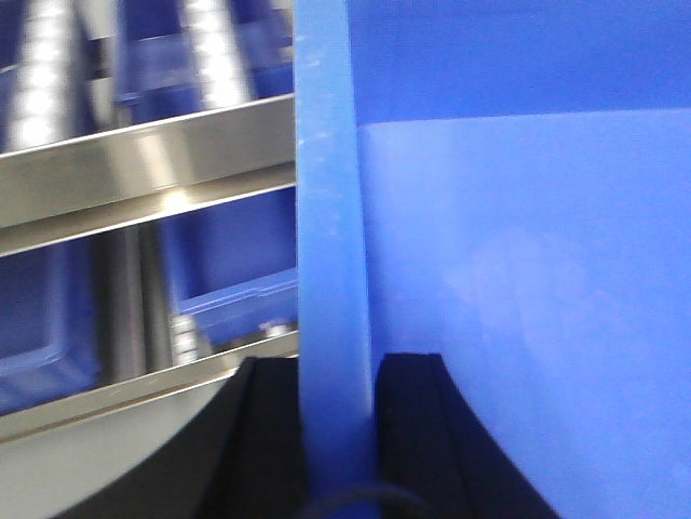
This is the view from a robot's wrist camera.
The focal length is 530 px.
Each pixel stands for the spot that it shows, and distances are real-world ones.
[INFO] the spot at pixel (484, 68) / the spot at pixel (537, 162) distance: 65mm.
[INFO] point-to-point distance the spot at pixel (623, 152)–the spot at pixel (489, 159): 82mm.
[INFO] depth of the spot at pixel (489, 159): 310mm.
[INFO] measured distance the spot at pixel (136, 141) to the spot at pixel (528, 319): 275mm.
[INFO] sensor-to-spot at pixel (484, 68) distance: 286mm.
